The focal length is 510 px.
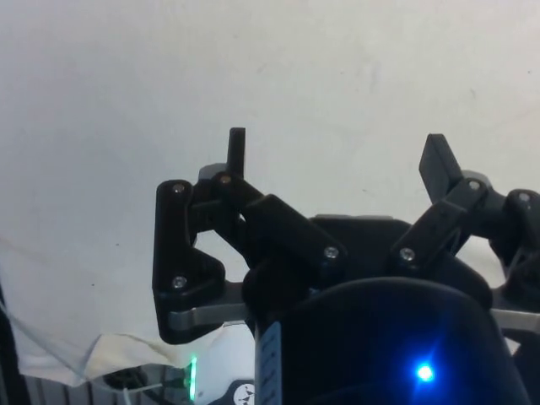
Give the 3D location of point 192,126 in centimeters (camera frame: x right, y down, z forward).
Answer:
(-8.7, -9.4, 56.4)

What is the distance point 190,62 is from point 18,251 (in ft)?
1.15

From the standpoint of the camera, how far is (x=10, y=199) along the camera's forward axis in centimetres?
61.4

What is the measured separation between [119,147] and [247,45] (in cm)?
18.5

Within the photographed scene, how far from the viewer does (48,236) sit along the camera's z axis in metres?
0.65

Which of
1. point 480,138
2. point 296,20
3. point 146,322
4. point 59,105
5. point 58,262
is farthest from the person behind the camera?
point 146,322

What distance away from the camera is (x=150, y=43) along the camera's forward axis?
1.651ft

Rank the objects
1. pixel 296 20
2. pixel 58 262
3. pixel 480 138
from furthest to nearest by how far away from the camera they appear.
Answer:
pixel 58 262
pixel 480 138
pixel 296 20

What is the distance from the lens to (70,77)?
521mm

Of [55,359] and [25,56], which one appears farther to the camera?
[55,359]

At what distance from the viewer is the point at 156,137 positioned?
0.57 m

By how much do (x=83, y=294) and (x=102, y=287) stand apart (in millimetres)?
30

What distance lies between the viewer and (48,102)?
0.54 metres

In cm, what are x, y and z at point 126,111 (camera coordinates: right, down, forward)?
(-15.4, -10.6, 54.9)

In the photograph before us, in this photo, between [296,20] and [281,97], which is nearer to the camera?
[296,20]

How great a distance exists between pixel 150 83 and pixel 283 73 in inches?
5.41

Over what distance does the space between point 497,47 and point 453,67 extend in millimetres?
45

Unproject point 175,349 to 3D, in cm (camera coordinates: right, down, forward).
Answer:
(-14.8, 21.4, 79.8)

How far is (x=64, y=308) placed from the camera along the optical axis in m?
0.74

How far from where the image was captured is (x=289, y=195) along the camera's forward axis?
0.63 m

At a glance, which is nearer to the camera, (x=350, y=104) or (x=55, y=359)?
(x=350, y=104)

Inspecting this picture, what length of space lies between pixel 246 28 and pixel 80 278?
41.2cm

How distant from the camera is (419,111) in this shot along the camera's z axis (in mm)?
568
